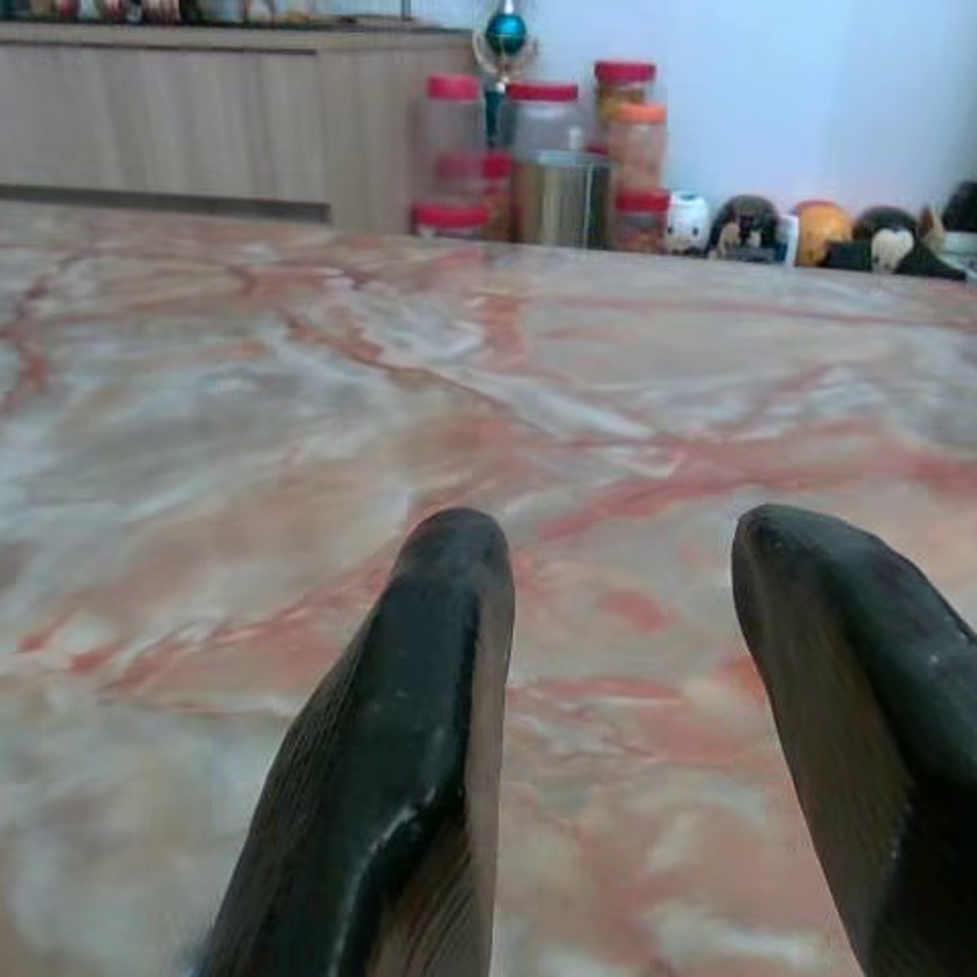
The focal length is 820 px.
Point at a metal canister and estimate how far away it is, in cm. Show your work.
Position in the image: (562, 188)
Opposite edges: (516, 197), (610, 202)
Apparent size = √((610 − 516)² + (202 − 197)²) = 94 px
True size ≈ 12.8 cm
Distance = focal length × true size / apparent size = 820 × 12.8 / 94 = 111.7 cm
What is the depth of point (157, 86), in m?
0.88
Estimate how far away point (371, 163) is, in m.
0.98
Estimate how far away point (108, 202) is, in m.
0.95
